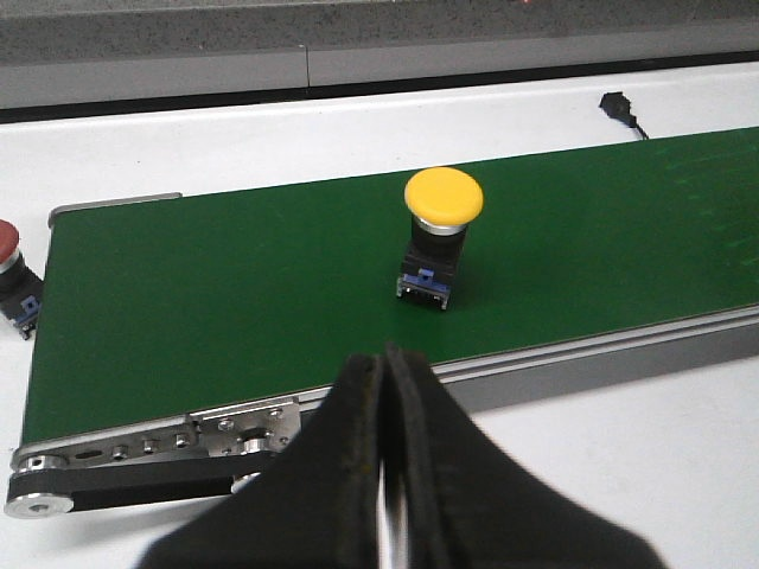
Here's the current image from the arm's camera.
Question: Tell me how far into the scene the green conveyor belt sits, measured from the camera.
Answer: About 12.7 inches.

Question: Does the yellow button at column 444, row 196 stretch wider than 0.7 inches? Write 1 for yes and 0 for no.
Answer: 1

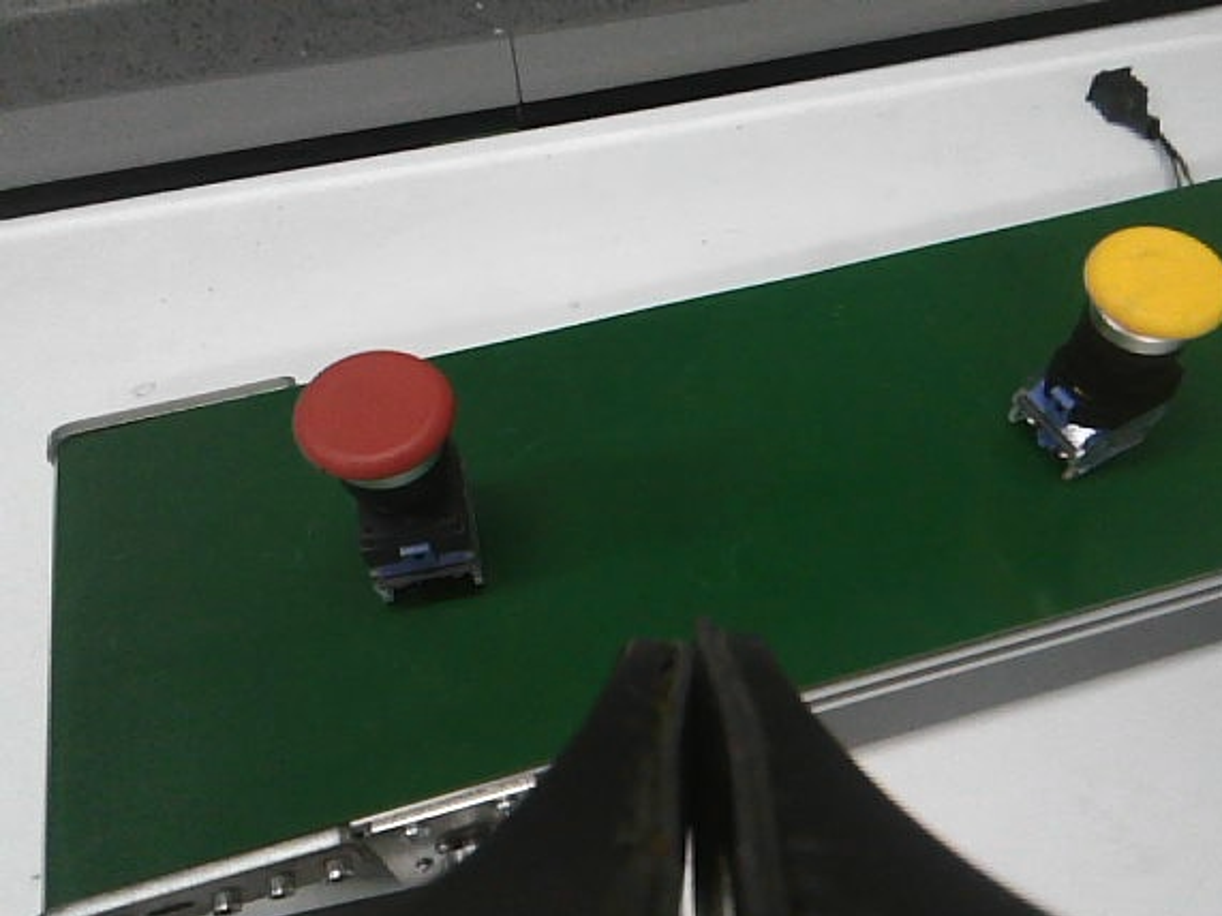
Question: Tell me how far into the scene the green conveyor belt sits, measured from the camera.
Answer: About 13.2 inches.

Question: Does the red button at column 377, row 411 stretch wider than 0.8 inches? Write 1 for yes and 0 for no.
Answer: 1

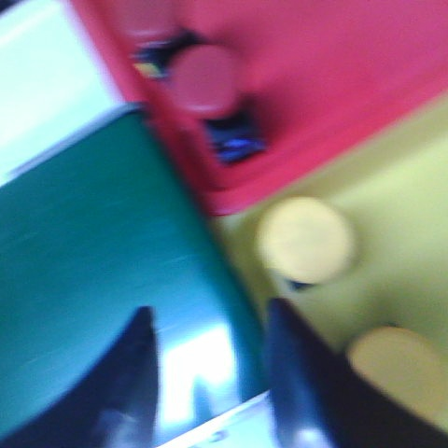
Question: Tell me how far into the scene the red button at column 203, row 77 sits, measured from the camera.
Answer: About 8.7 inches.

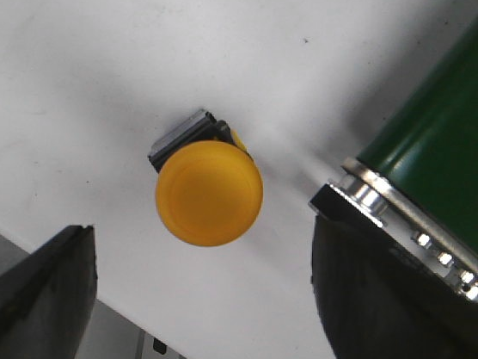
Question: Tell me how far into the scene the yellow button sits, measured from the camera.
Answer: About 5.7 inches.

